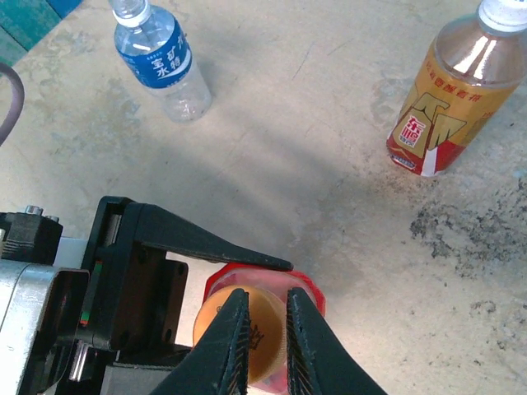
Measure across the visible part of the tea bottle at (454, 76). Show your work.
True size ≈ 6.5 cm
Opposite edges: (426, 53), (496, 111)
Apparent size = √((496 - 426)² + (111 - 53)²) = 91 px
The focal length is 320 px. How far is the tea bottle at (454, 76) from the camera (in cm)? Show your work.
Depth = focal length · true size / apparent size = 320 · 6.5 / 91 = 22.9 cm
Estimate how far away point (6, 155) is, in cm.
42.2
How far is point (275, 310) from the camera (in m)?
0.100
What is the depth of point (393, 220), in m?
0.325
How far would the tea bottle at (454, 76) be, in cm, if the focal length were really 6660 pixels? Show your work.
Depth = focal length · true size / apparent size = 6660 · 6.5 / 91 = 475.7 cm
